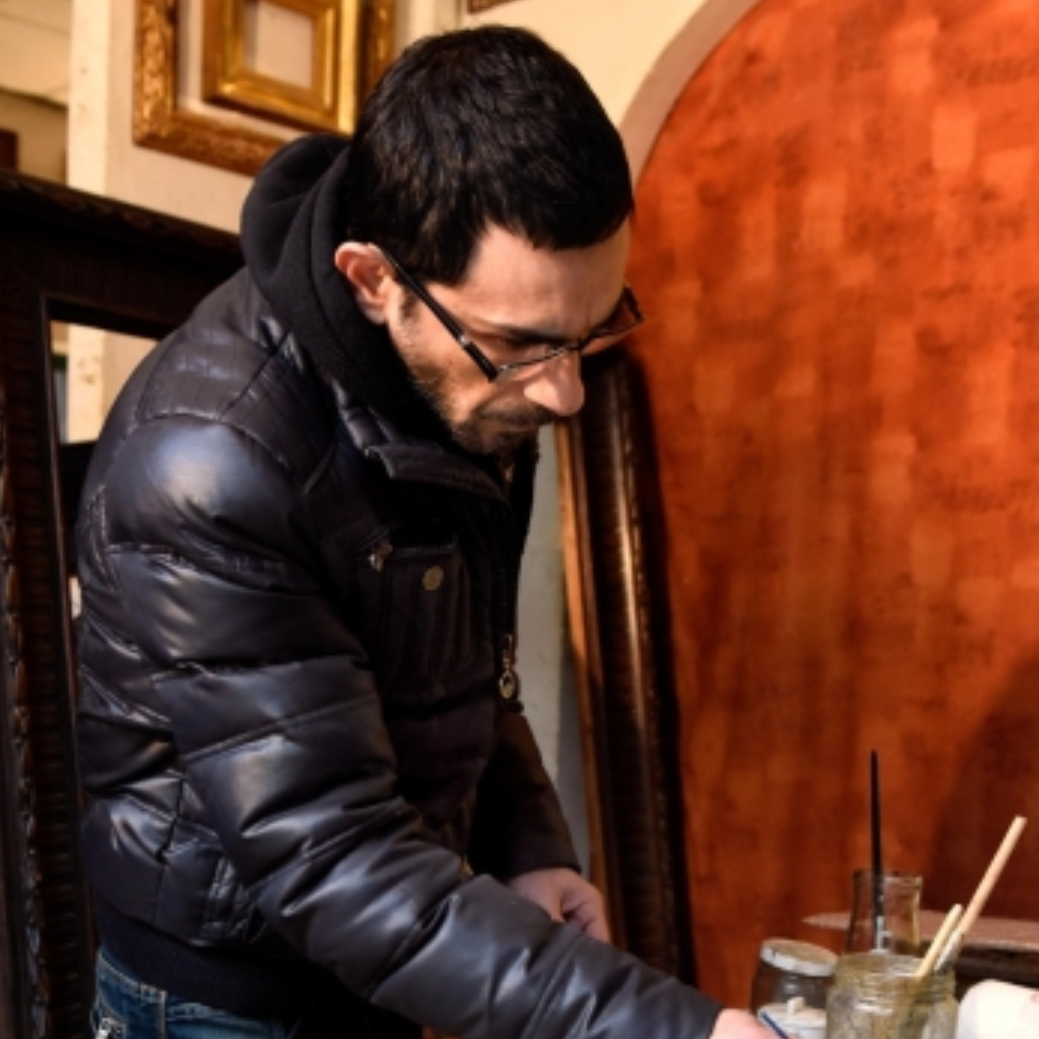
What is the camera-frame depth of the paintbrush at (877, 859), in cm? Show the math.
Opposite edges: (872, 748), (878, 947)
True size across the line of sight ≈ 18.9 cm
Size in pixels = √((878 - 872)² + (947 - 748)²) = 199 px
Focal length ≈ 1510 px
Depth = focal length × true size / size in pixels = 1510 × 18.9 / 199 = 143.4 cm
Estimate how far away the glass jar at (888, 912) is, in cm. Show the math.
Opposite edges: (885, 872), (885, 952)
True size across the line of sight ≈ 7.7 cm
Size in pixels = 952 - 872 = 80 px
Depth = focal length × true size / size in pixels = 1510 × 7.7 / 80 = 145.3 cm
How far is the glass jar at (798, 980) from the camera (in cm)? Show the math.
Opposite edges: (753, 975), (833, 975)
True size across the line of sight ≈ 7.8 cm
Size in pixels = 833 - 753 = 80 px
Depth = focal length × true size / size in pixels = 1510 × 7.8 / 80 = 147.2 cm
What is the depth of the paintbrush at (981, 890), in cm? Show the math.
Opposite edges: (1023, 817), (944, 962)
True size across the line of sight ≈ 13.2 cm
Size in pixels = √((1023 - 944)² + (962 - 817)²) = 165 px
Depth = focal length × true size / size in pixels = 1510 × 13.2 / 165 = 120.8 cm
